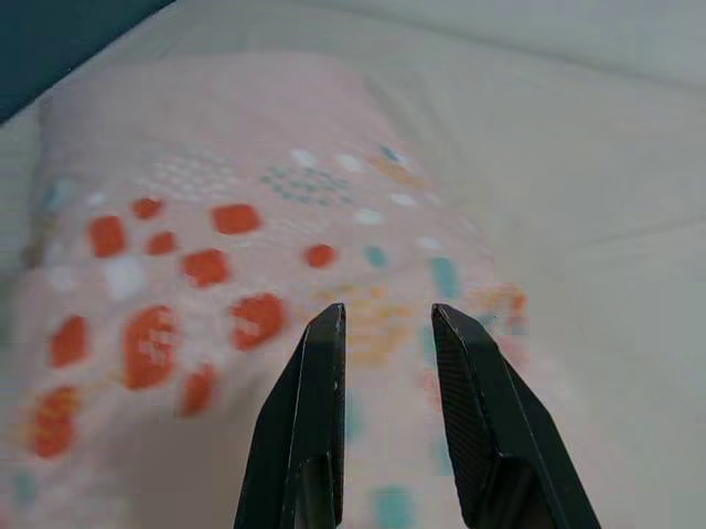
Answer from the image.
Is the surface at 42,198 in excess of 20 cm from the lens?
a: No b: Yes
b
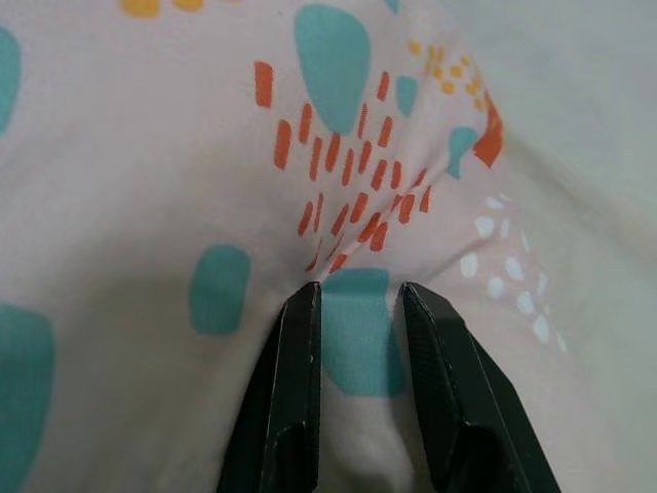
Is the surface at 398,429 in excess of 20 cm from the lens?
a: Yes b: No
b
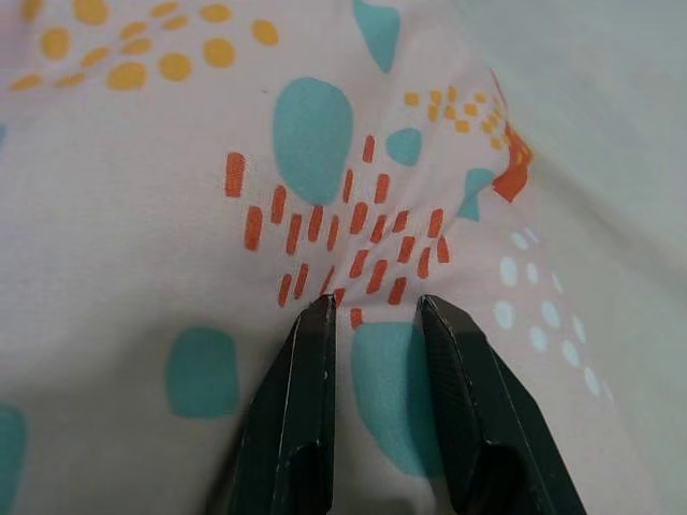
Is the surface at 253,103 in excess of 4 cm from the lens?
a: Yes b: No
a
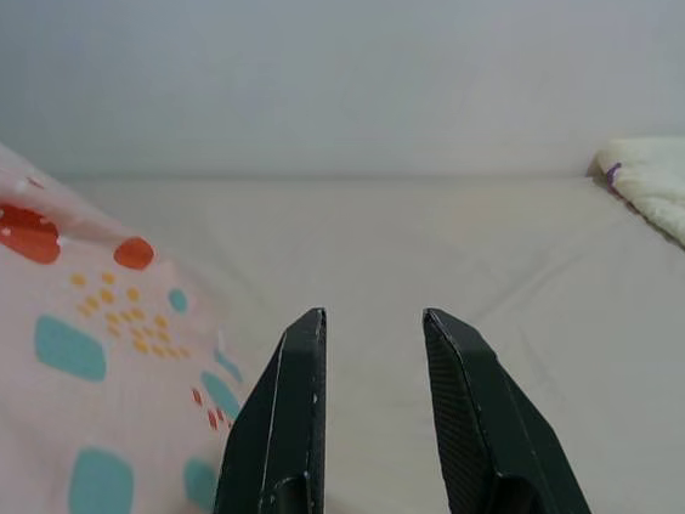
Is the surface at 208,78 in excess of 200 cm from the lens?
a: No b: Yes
a
